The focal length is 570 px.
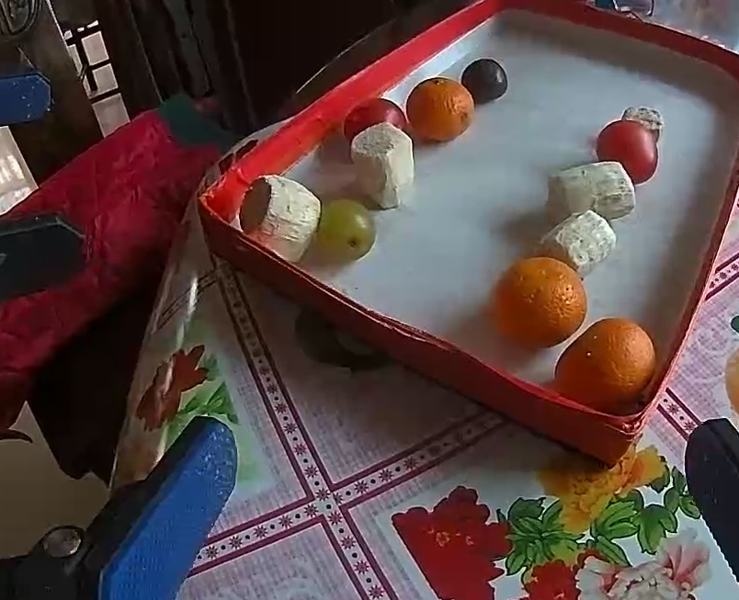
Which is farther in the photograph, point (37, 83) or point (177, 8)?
point (177, 8)

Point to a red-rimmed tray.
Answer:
(710,234)

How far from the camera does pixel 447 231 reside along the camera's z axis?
0.253m

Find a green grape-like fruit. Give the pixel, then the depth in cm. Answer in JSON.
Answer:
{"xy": [345, 227], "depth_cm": 23.4}

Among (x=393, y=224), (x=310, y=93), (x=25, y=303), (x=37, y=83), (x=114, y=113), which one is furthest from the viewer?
(x=114, y=113)

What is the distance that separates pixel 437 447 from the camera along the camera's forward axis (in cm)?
19.0

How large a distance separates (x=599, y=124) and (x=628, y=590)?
9.85 inches

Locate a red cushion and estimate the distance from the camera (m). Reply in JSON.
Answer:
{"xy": [104, 216], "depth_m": 0.601}

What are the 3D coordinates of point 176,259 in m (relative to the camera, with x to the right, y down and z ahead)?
(-0.103, -0.020, 0.286)

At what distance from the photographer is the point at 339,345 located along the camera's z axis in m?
0.223

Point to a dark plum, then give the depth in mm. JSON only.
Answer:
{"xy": [485, 80], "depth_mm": 308}

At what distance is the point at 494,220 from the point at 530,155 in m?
0.055

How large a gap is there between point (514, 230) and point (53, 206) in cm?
58.6

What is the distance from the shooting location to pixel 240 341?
229 millimetres

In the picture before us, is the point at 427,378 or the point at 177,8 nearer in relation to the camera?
the point at 427,378

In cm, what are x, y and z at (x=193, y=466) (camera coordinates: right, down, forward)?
(-3.3, 3.1, 9.9)

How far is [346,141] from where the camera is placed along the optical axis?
30.2 cm

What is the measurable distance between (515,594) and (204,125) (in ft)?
2.271

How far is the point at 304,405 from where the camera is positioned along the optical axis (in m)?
0.207

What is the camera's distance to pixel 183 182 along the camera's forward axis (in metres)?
0.647

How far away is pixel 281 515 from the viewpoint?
0.180 m
